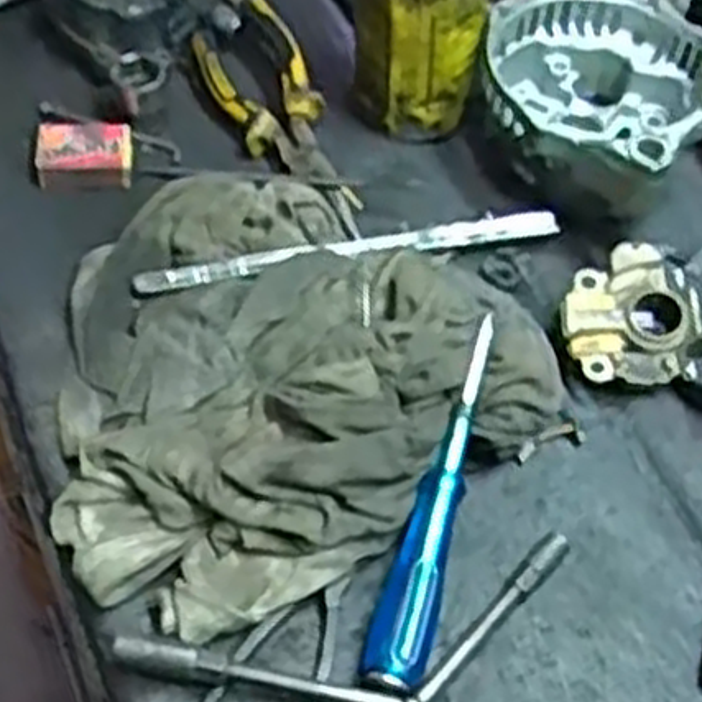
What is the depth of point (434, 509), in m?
0.567
